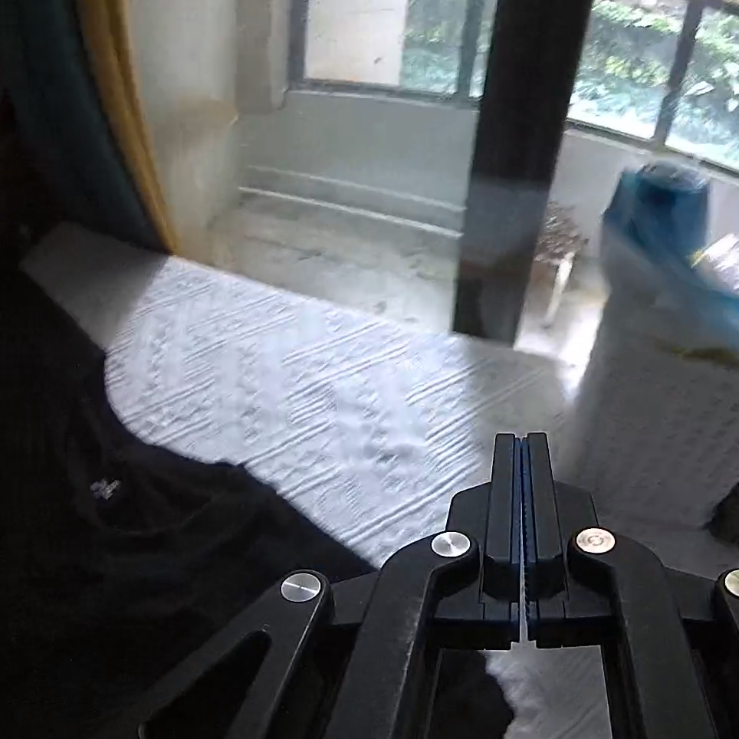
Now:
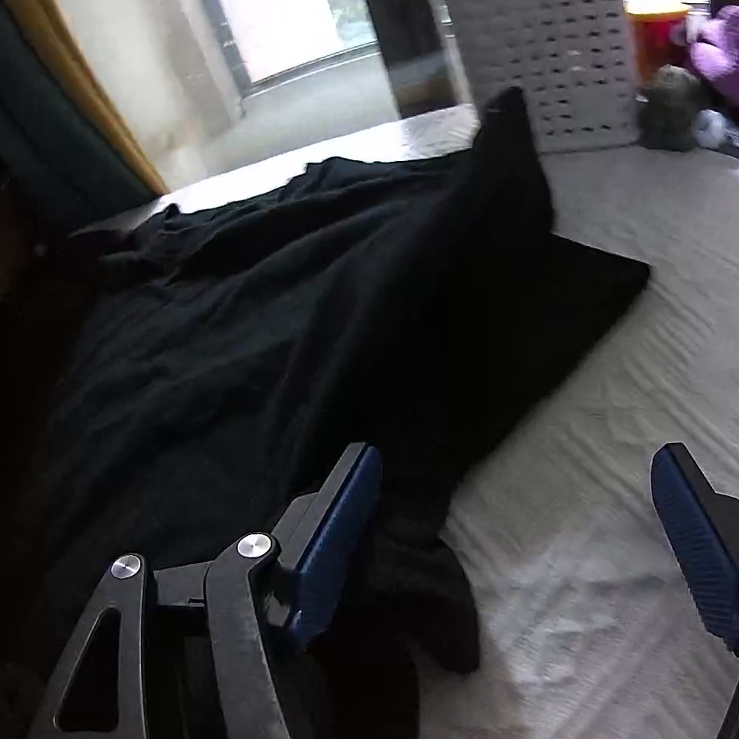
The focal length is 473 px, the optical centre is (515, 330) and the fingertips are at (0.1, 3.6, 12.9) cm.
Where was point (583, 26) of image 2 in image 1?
[726, 444]
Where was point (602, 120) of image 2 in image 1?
[685, 506]
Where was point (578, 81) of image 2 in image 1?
[688, 477]
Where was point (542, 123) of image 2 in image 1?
[631, 489]
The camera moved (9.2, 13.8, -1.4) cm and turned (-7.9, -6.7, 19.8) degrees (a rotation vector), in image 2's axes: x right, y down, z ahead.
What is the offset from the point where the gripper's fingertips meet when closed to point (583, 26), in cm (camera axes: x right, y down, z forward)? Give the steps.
Same point in image 1: (726, 444)
Lens distortion: too large to triangulate
Depth by eye ≈ 19.9 cm
Right of the camera ≈ 3.4 cm
Down from the camera ≈ -15.2 cm
Offset = (right, down, depth) - fingertips = (3.4, -15.2, 19.9) - (0.1, 3.6, 12.9) = (3.3, -18.8, 7.0) cm
Between the fingers? no
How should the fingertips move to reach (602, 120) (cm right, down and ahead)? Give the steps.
Same point in image 1: (685, 506)
Lens distortion: too large to triangulate
Depth by eye ≈ 24.0 cm
Right of the camera ≈ 4.8 cm
Down from the camera ≈ -11.6 cm
Offset = (right, down, depth) - fingertips = (4.8, -11.6, 24.0) - (0.1, 3.6, 12.9) = (4.7, -15.2, 11.1) cm
Between the fingers? no
